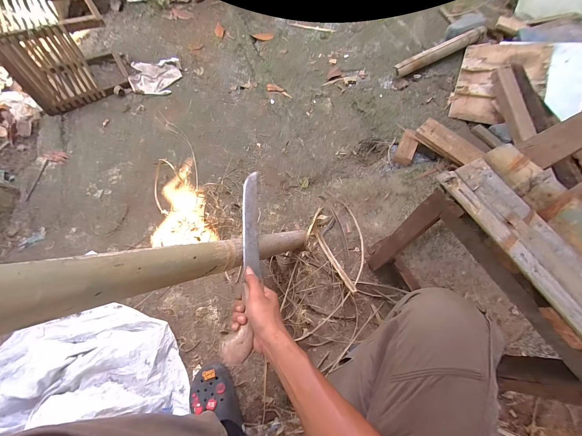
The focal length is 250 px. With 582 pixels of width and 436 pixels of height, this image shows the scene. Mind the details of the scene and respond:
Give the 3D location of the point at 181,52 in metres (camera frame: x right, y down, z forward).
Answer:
(-0.573, -0.865, 1.300)

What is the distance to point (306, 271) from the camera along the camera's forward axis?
0.74 meters

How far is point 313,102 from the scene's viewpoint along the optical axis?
1112mm

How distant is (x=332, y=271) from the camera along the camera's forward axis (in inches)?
29.85

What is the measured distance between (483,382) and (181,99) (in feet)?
4.35

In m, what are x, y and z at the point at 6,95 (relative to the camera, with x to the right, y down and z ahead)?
(-1.235, -0.530, 1.079)

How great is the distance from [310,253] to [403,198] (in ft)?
1.32

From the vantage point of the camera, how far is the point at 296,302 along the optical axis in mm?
725

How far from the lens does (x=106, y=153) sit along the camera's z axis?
981 mm

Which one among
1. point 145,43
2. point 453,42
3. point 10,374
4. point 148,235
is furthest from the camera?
point 145,43

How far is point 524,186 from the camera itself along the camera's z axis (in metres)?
0.38

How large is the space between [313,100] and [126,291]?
3.529ft

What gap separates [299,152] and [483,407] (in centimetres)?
86.3

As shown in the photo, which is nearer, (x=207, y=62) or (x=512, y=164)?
(x=512, y=164)

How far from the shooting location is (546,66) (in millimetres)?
1089

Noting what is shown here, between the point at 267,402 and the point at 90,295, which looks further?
the point at 267,402

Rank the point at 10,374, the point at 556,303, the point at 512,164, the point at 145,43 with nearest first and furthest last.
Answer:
the point at 556,303 → the point at 512,164 → the point at 10,374 → the point at 145,43

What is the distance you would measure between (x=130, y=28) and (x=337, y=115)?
4.143ft

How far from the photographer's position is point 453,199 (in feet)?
1.28

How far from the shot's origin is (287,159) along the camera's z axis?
970mm

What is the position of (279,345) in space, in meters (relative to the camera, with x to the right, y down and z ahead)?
(-0.017, 0.190, 0.371)

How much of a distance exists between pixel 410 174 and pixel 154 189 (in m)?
0.95

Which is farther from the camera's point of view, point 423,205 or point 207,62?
point 207,62
